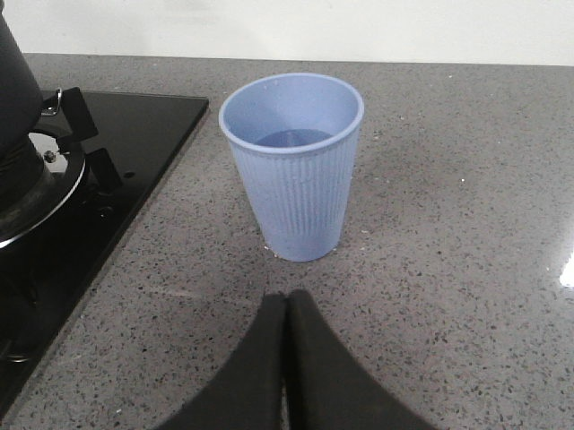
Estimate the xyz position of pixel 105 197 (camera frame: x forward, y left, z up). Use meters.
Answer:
(0.361, 0.151, 0.007)

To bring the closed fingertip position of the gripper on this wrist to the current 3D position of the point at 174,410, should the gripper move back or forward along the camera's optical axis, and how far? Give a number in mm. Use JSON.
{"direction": "forward", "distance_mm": 121}

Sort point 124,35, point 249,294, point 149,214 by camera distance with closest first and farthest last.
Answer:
point 249,294 → point 149,214 → point 124,35

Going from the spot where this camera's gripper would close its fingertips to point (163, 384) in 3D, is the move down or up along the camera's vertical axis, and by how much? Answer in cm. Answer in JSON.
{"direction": "down", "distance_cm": 6.9}

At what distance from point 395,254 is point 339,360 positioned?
23.3 cm

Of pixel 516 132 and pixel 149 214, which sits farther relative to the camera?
pixel 516 132

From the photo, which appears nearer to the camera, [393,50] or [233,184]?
[233,184]

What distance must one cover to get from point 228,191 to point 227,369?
0.294m

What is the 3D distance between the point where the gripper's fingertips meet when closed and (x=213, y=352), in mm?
161

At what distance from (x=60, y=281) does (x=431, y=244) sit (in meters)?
0.256

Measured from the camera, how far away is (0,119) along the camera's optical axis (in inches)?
12.01

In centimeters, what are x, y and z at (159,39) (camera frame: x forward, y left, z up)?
(54.3, 16.1, 20.4)

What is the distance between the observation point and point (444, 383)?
0.238 metres

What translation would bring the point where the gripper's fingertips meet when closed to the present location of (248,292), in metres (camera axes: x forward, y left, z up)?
(0.173, 0.028, -0.026)

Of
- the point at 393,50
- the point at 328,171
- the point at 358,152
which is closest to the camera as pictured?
the point at 328,171

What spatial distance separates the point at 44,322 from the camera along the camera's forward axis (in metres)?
0.278

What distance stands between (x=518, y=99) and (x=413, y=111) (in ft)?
0.331

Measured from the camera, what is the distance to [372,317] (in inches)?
10.63

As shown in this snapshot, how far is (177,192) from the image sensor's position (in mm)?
371

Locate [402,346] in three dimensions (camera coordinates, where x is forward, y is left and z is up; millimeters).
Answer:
(255, -65, -81)

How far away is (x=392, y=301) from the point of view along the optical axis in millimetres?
277

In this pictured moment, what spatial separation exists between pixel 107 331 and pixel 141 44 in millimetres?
398

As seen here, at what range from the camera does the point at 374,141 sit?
39.9 cm

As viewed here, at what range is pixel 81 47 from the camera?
0.573 m

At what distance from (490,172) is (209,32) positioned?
1.160 feet

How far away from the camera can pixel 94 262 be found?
310mm
